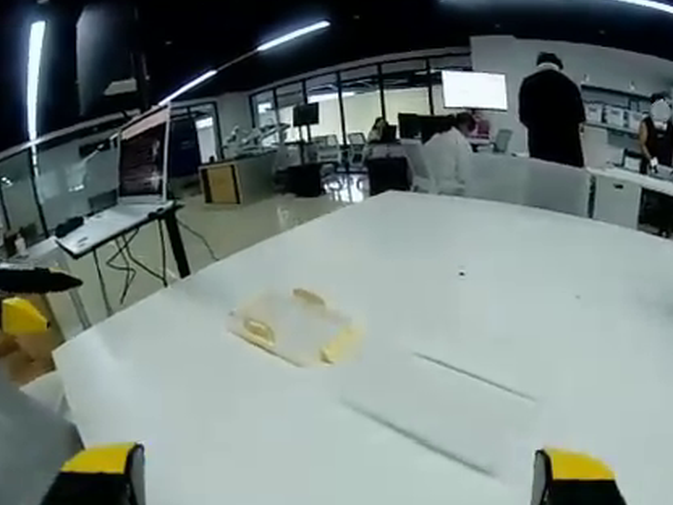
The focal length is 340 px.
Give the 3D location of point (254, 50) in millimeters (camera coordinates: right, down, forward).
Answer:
(-1264, -3219, 4598)

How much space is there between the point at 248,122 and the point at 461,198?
20.218ft

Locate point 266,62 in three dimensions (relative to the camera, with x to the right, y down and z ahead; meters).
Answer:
(-1.331, -3.704, 5.746)

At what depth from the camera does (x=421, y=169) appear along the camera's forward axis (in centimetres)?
241.3

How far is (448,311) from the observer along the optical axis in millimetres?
460

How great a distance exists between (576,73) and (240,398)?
17.602 ft

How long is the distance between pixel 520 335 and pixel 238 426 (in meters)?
0.355

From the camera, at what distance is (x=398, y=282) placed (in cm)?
56.3

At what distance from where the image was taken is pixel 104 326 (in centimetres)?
51.9

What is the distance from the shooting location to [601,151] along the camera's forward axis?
213.4cm

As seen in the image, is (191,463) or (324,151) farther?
(324,151)

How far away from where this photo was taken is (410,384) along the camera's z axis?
0.336m

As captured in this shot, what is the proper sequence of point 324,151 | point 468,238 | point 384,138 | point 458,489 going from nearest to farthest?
point 458,489
point 468,238
point 384,138
point 324,151

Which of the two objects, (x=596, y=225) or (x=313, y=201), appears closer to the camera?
(x=596, y=225)

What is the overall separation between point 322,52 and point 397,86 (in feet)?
4.849

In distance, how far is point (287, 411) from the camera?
0.315m

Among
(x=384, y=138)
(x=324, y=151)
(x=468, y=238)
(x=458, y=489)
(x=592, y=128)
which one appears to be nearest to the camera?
(x=458, y=489)

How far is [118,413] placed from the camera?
312mm

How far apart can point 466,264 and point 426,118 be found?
5019 millimetres

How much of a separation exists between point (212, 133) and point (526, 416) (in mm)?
6865

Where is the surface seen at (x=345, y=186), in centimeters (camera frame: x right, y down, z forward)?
(14.1, -104.8, 537.2)

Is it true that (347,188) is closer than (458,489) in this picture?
No

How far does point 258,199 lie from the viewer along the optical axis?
526.2cm
